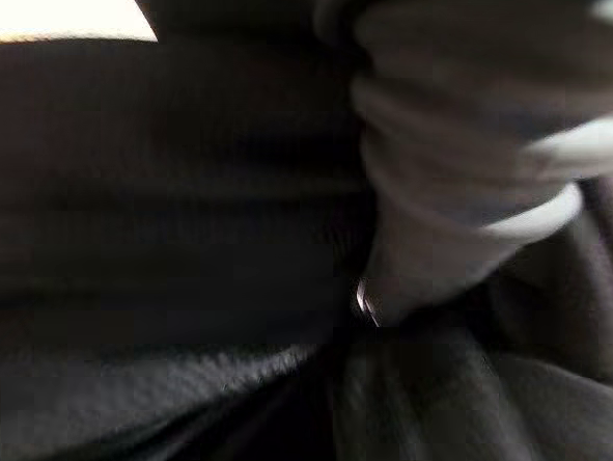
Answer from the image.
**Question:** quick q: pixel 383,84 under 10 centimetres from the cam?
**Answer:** Yes.

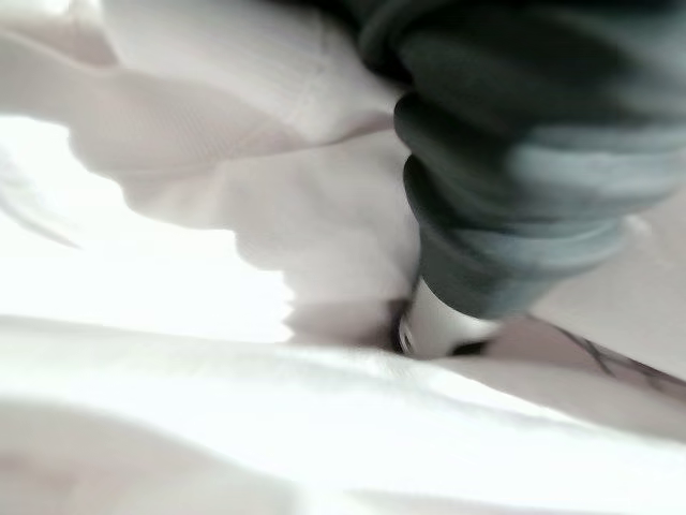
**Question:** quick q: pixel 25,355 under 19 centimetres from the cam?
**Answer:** Yes.

